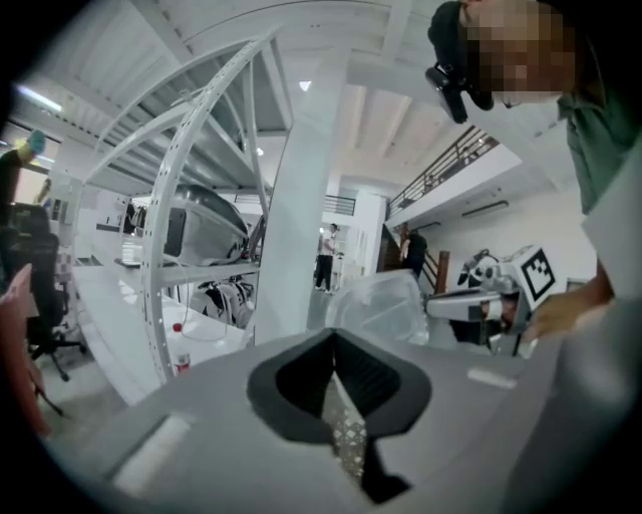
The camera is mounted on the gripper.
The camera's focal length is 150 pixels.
Q1. Who is nearer to the camera, pixel (x=453, y=320) or pixel (x=190, y=229)?
A1. Pixel (x=453, y=320)

Q2. How far is pixel (x=254, y=159) located from pixel (x=468, y=252)? No need to be exact.
A2. ~4.8 metres

Q3. Which of the two, pixel (x=468, y=252) or pixel (x=455, y=166), is further from the camera?
A3. Pixel (x=468, y=252)

Q4. How much distance separates the camera from pixel (x=434, y=284)? No need to be exact.
A4. ~3.0 metres

Q5. For this image, determine the depth of pixel (x=254, y=159). No need to be exact.
A5. ~0.5 metres

Q6. Check whether the distance from the camera to pixel (x=453, y=203) is below 2 metres. True or false?
A6. False

